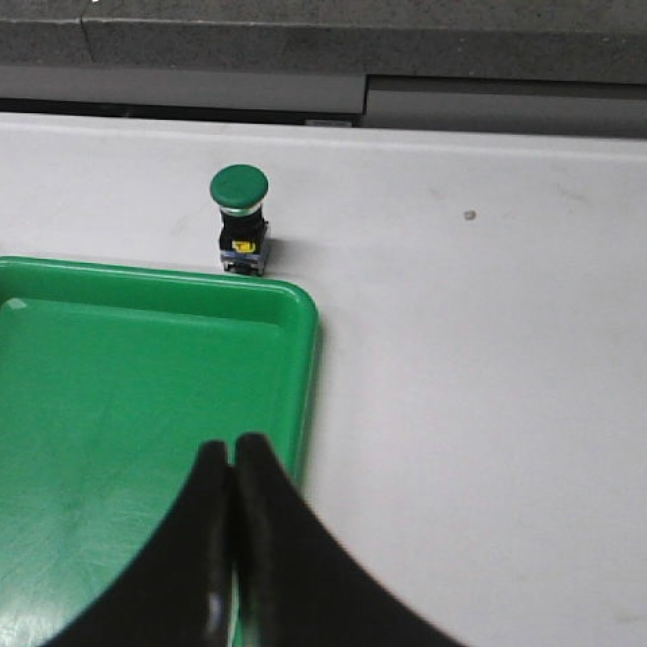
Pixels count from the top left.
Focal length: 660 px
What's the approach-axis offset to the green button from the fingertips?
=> Around 32.9 cm.
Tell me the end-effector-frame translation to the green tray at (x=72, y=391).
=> 10.8 cm left, 13.4 cm down, 29.2 cm forward.
